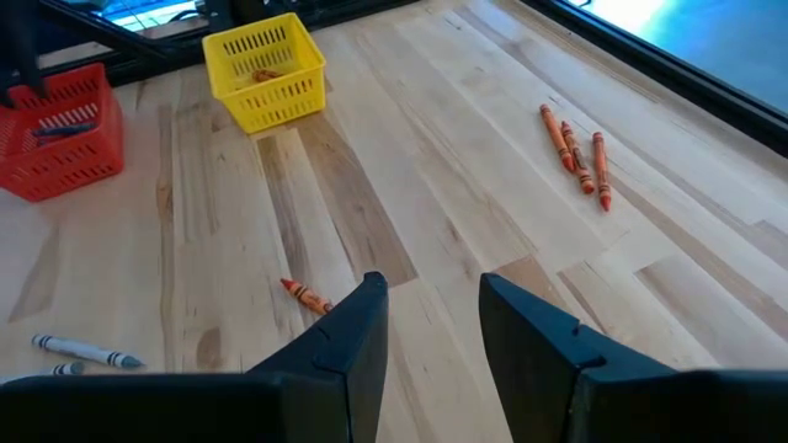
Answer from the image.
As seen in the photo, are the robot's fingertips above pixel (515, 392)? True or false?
True.
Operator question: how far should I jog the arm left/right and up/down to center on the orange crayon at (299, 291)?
8.5 cm to the left, then 9.3 cm down.
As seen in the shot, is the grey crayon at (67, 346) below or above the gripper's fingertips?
Below.
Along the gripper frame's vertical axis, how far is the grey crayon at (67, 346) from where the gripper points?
12.4 cm down.
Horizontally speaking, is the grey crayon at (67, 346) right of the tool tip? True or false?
False.
